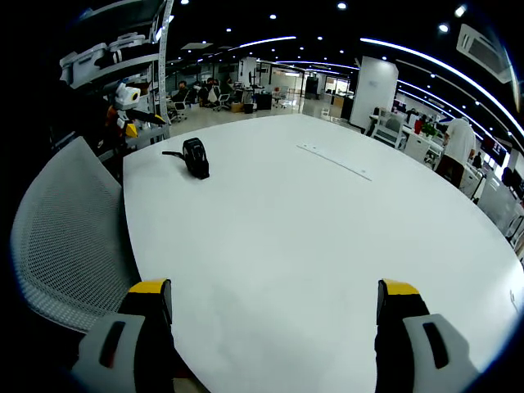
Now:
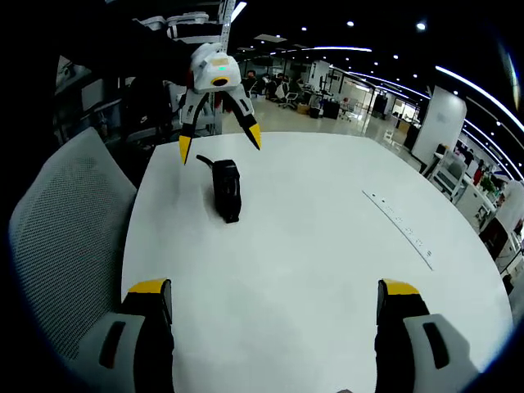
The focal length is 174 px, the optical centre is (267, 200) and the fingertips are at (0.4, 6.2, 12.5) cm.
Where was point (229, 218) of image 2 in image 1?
[203, 175]
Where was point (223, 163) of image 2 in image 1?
[191, 141]
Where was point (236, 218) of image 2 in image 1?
[207, 174]
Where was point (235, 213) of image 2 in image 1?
[206, 171]
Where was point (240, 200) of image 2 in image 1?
[207, 162]
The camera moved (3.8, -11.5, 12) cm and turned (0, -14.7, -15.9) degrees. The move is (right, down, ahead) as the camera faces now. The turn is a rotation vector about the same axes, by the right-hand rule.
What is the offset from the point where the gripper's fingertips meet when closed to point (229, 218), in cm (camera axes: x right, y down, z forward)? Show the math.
Same point in image 1: (203, 175)
Lens distortion: small
With the camera's turn undone = (203, 175) rotated by (0, 14.7, 15.9) degrees = (258, 167)
Shift in y = 167 - 218 = -51 px
Pixels from centre = 167 - 200 = -33 px
Depth = (focal length * move down - pixels from centre * move ahead) / shift = (174 * (-11.5) - (-33) * 12) / (-51) = (-2001 - (-396)) / (-51) = -1605 / (-51) = 31.5 cm
Right of the camera ≈ -7.0 cm
Down from the camera ≈ 3.2 cm
Offset = (right, down, depth) - fingertips = (-7.0, 3.2, 31.5) - (0.4, 6.2, 12.5) = (-7.4, -3.0, 19.0) cm
Would closing now pinch that exact spot? no
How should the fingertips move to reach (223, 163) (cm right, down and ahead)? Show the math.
Same point in image 1: (191, 141)
Lens distortion: too large to triangulate
Estimated depth ≈ 30.0 cm
Right of the camera ≈ -7.9 cm
Down from the camera ≈ -6.7 cm
Offset = (right, down, depth) - fingertips = (-7.9, -6.7, 30.0) - (0.4, 6.2, 12.5) = (-8.3, -12.9, 17.5) cm
Would closing now pinch that exact spot? no
